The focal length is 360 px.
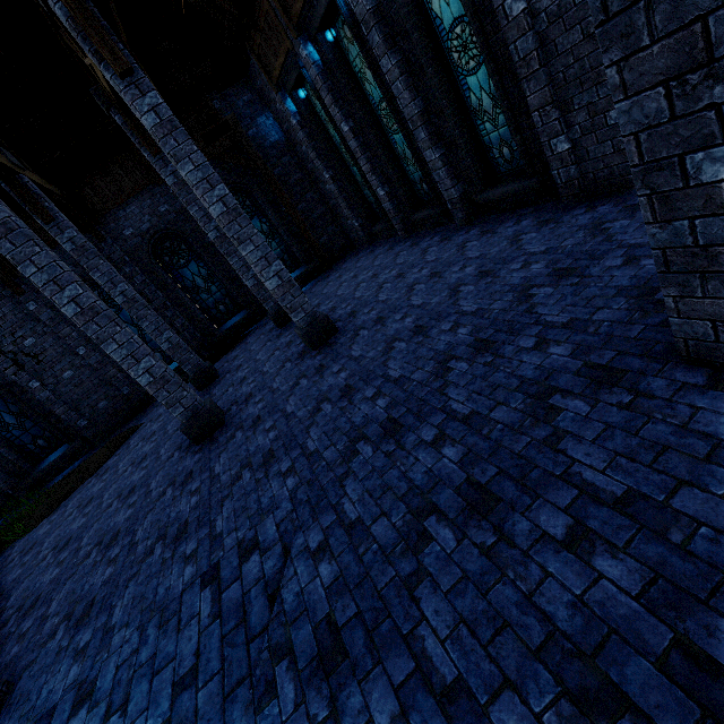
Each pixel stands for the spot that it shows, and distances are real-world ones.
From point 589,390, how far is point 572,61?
4.84m

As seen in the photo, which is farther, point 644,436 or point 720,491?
point 644,436

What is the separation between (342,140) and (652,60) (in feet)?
35.6

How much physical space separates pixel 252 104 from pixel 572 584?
53.2ft

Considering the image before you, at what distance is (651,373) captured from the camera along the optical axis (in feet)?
9.22

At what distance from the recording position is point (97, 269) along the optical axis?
30.9 feet

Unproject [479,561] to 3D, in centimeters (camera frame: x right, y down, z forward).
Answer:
(79, 134, 244)

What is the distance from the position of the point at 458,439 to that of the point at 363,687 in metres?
1.96

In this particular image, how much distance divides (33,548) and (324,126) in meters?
14.0

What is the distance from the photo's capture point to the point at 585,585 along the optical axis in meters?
2.01

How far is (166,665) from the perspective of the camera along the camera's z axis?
10.8 ft

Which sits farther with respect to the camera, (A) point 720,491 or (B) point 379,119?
(B) point 379,119

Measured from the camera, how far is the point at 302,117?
12.2 meters

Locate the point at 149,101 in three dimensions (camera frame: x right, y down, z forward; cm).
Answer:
(-350, -430, 597)

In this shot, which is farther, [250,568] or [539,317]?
[539,317]

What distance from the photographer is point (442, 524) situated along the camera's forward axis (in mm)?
2809

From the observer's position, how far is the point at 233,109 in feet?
42.5

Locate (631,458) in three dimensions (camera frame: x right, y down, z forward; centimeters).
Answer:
(179, 64, 240)

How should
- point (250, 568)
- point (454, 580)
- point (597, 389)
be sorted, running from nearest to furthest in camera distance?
point (454, 580), point (597, 389), point (250, 568)

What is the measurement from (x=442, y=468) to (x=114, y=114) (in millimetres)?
11332

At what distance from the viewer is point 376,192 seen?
1116cm

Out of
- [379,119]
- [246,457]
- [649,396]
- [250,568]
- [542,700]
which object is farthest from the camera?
[379,119]

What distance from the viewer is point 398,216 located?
1118 cm
